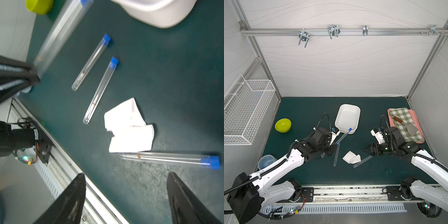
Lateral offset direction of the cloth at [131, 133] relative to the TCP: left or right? Right, as far as I can tell.
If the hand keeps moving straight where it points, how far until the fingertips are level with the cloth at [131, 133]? It's 13.6 centimetres.
